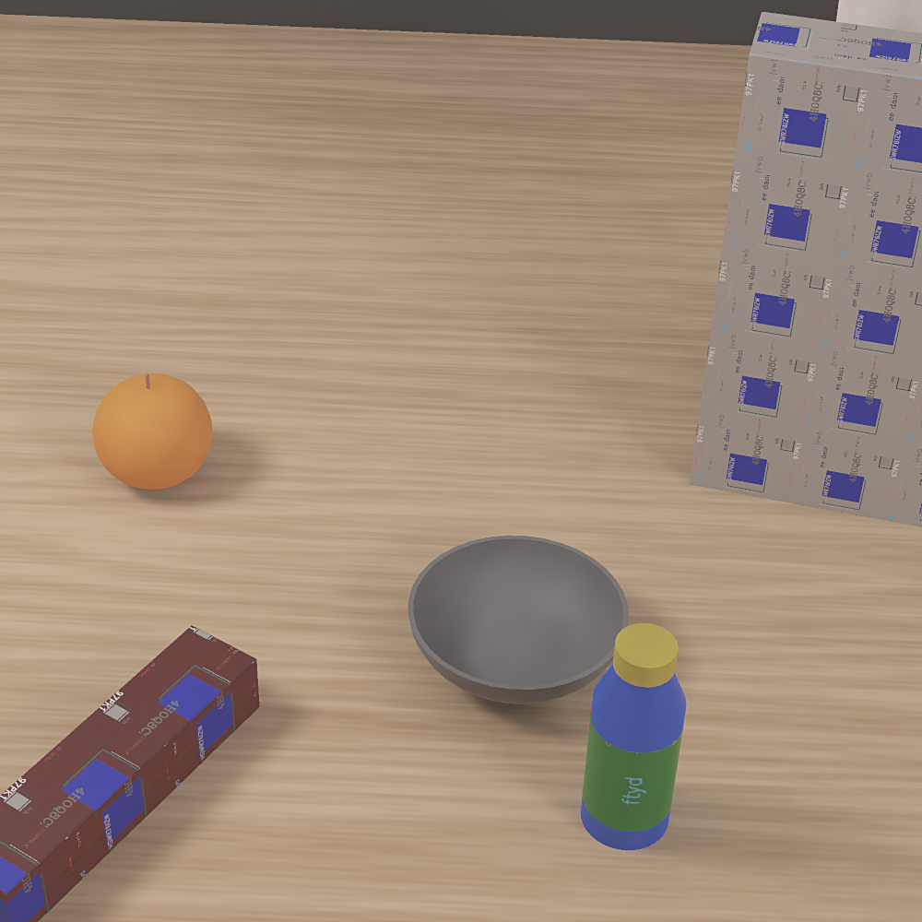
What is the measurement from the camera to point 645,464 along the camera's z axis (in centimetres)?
117.6

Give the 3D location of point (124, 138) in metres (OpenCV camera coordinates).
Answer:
(-0.271, -0.259, 1.479)

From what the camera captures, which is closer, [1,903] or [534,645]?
[1,903]

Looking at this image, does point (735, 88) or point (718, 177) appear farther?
point (735, 88)

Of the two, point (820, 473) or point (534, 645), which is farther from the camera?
point (820, 473)

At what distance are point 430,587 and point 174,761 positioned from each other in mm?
182

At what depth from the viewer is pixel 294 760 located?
0.975 m

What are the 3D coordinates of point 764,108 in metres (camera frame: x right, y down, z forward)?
(0.164, -0.190, 0.989)

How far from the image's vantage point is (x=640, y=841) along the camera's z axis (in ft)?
3.056

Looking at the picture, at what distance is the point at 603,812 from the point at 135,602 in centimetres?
31.1

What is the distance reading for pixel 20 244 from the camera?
1.354 metres

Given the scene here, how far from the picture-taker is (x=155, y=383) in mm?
1117

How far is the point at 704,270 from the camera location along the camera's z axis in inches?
53.26

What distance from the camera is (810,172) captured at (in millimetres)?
1006

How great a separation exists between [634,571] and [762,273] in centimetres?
19.2

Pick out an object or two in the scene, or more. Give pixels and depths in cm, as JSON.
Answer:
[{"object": "bowl", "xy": [517, 618], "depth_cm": 105.8}]

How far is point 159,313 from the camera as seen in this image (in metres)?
1.291

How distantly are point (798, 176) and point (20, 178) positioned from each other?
26.60 inches
